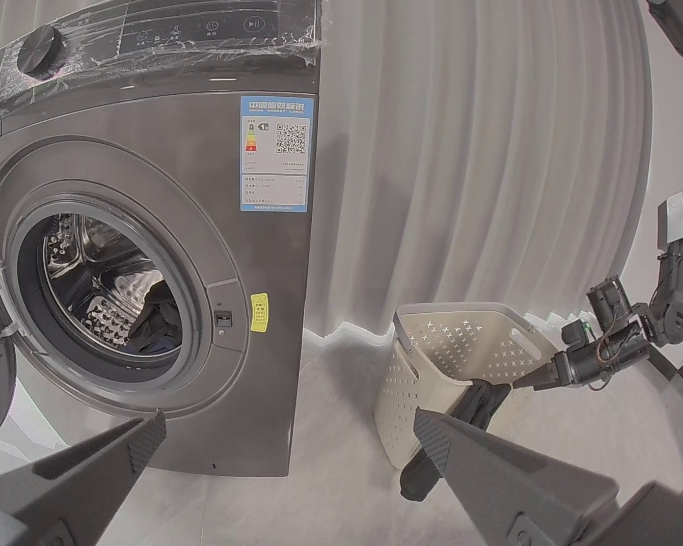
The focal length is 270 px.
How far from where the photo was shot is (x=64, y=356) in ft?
0.890

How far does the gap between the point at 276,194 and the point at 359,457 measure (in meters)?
0.661

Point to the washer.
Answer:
(131, 300)

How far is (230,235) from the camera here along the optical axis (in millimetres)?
253

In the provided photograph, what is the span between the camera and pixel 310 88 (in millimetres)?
214

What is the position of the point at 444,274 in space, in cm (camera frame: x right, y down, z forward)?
(38.9, 0.3, 98.9)

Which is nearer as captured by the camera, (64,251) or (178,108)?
(178,108)

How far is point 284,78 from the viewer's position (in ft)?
0.667

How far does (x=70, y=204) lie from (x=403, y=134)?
2.796 ft

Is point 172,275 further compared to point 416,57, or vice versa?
point 416,57

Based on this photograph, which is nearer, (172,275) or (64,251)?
(172,275)

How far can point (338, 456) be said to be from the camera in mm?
591

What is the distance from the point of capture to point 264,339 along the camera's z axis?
31.5 cm

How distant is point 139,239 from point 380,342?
3.134 feet

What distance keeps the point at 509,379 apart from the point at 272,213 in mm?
762

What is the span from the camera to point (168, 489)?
15.71 inches

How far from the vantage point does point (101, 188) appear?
0.204 m

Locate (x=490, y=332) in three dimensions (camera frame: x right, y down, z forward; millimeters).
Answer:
(440, 167, 731)
